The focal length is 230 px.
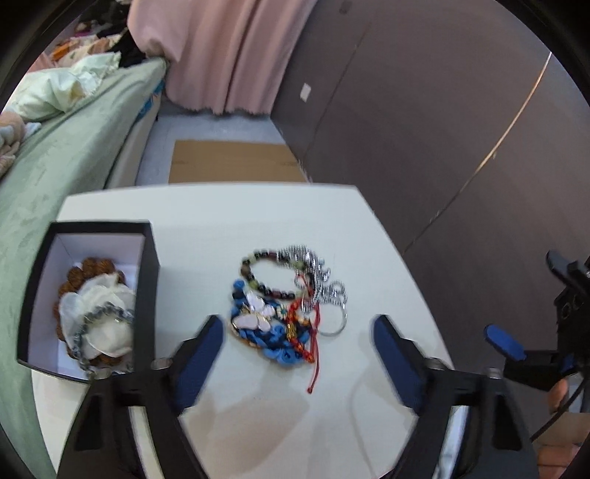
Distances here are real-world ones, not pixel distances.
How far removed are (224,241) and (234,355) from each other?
0.114 meters

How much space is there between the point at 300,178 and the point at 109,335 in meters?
1.131

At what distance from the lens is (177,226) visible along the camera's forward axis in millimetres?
213

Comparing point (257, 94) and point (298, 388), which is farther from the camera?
point (257, 94)

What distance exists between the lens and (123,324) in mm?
122

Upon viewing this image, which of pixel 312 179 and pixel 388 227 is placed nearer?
pixel 388 227

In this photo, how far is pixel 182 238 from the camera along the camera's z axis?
207mm

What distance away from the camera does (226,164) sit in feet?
3.340

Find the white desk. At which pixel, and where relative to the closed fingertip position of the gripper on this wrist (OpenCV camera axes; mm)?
(221, 221), offset (-81, -72, 105)

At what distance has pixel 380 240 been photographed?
30.1 centimetres

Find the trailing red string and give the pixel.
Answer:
[315, 354]

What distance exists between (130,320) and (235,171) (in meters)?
1.002

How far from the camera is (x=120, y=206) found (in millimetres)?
198

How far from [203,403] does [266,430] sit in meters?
0.052

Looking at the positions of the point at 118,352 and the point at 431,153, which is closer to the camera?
the point at 118,352

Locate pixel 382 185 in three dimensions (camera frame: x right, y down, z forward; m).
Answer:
(0.296, -0.243, 0.719)

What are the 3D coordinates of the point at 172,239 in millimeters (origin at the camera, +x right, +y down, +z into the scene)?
(-125, -17, 202)

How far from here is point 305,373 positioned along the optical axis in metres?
0.173

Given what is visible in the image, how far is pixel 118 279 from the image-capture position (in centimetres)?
14.4

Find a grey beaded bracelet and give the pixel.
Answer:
(107, 310)
